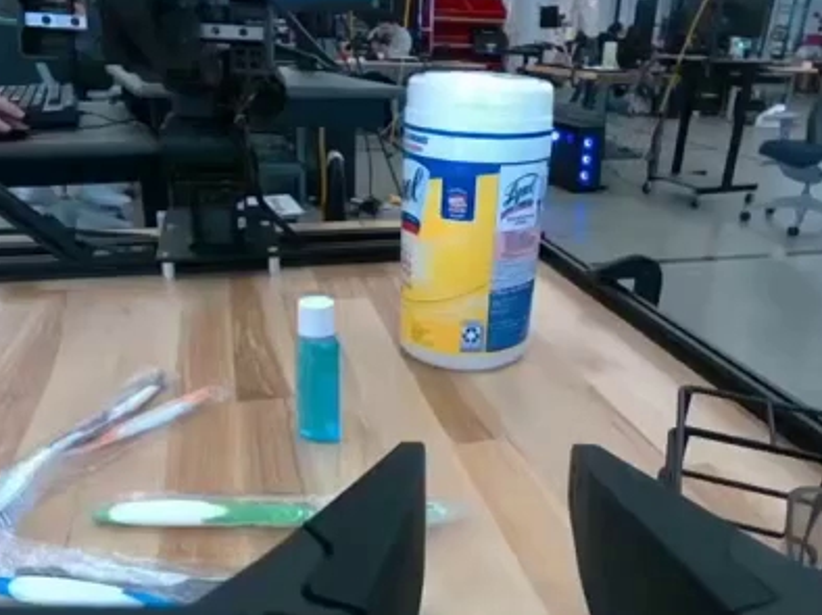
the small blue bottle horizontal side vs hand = left
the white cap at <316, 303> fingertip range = 32 cm
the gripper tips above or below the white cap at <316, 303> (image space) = below
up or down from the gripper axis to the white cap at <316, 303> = down
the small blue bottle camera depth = 41 cm
